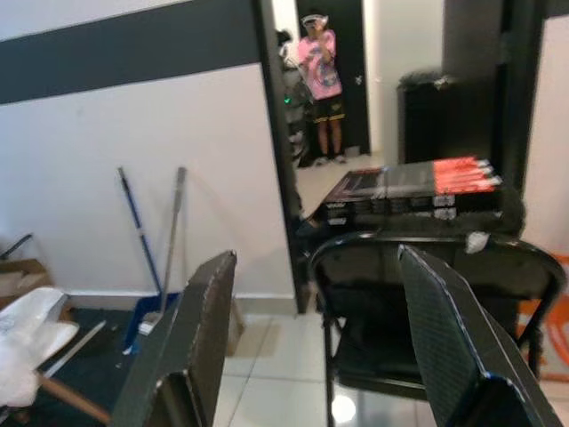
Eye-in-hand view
point (532, 133) distance to camera (centimetres): 104.9
viewer distance to point (415, 177) (centimetres): 80.9
point (276, 170) camera depth (centimetres): 124.0
